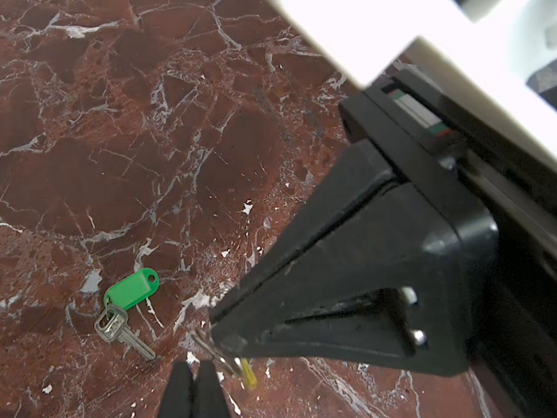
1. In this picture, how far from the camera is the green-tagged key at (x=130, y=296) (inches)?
12.6 inches
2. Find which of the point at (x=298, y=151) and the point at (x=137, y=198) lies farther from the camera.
the point at (x=298, y=151)
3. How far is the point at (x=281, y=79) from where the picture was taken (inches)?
18.9 inches
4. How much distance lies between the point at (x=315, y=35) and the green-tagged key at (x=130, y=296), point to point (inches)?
11.8 inches
